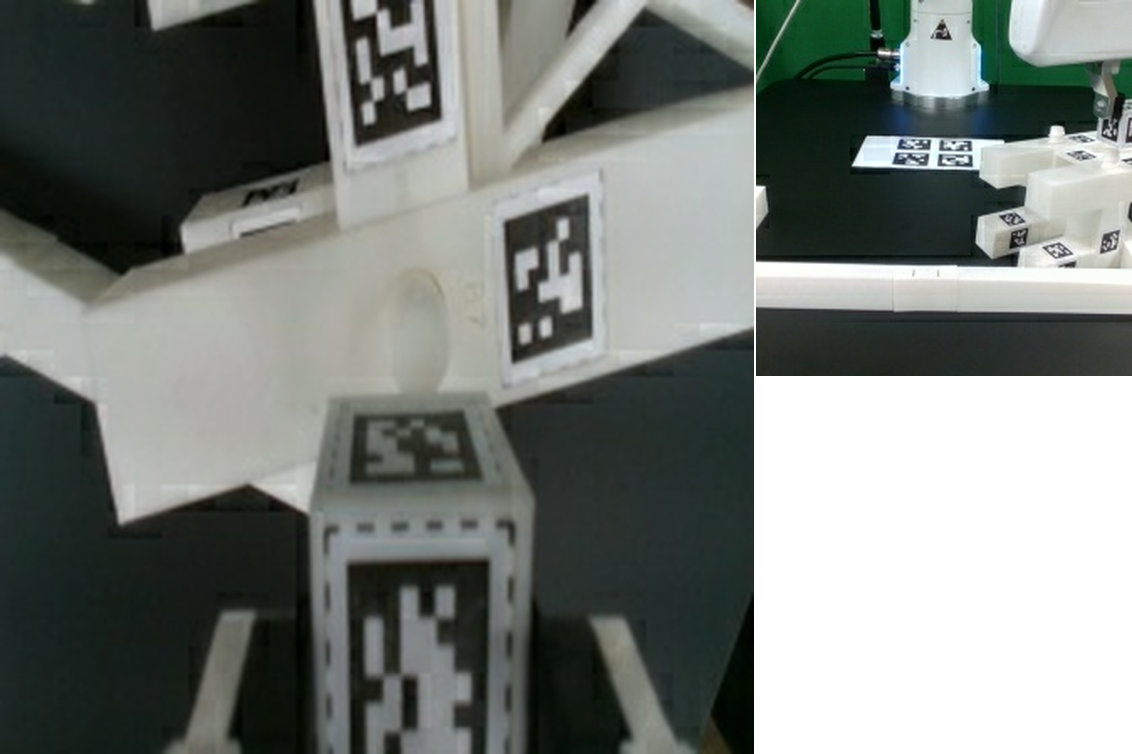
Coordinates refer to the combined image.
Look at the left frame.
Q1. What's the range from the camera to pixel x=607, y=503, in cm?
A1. about 24.4 cm

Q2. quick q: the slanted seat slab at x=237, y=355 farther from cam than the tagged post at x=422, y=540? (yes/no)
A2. yes

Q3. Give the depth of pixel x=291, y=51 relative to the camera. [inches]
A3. about 8.3 in

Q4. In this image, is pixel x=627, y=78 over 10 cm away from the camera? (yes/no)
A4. yes

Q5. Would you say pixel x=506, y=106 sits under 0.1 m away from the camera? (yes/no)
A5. no

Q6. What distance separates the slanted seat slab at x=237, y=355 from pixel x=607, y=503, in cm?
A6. about 18.5 cm

